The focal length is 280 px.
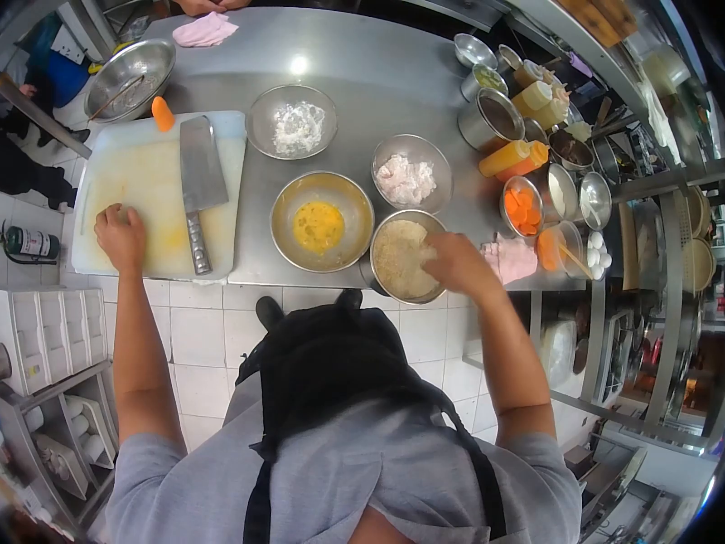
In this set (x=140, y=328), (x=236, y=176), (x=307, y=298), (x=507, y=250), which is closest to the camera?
(x=140, y=328)

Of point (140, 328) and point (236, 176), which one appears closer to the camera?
point (140, 328)

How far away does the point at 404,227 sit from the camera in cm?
49.6

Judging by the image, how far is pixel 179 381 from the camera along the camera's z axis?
1.159 m

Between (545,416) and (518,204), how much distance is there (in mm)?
509

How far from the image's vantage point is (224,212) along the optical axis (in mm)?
431

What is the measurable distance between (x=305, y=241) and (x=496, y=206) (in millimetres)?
483

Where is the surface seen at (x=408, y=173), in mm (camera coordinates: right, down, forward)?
(97, -204, 547)

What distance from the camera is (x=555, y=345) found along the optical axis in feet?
3.500

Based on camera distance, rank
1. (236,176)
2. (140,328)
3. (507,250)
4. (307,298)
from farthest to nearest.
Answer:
(307,298) > (507,250) > (236,176) > (140,328)

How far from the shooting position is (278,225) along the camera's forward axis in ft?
1.481

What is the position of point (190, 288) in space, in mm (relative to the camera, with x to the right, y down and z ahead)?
(-858, 85, 1201)

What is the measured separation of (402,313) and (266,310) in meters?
0.704

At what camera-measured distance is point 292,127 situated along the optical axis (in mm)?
510

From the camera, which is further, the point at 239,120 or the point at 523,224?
the point at 523,224

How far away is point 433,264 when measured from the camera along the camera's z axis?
0.388 metres

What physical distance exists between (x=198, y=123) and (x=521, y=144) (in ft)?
2.253

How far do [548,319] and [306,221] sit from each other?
125.2 cm

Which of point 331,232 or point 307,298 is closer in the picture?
point 331,232

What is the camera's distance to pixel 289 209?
0.466 metres

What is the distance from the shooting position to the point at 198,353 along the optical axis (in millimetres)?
1186

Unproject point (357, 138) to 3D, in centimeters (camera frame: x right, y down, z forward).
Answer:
(-0.9, -32.6, 62.5)

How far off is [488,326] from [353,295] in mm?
1029
